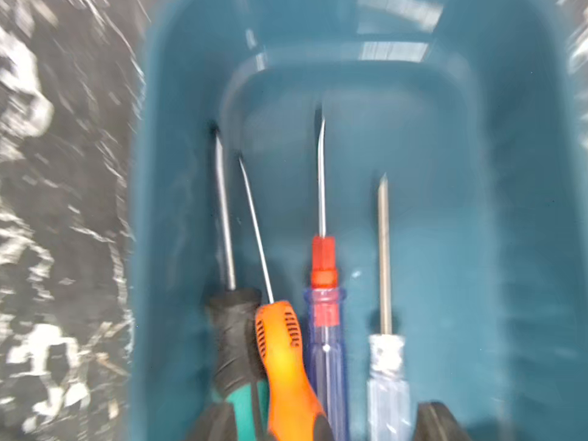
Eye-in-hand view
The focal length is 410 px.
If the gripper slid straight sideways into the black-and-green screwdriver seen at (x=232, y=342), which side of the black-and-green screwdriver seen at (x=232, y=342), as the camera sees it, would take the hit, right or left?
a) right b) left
a
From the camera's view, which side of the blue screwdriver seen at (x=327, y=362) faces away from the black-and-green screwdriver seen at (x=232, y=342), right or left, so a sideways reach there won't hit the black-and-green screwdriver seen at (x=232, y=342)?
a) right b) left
a
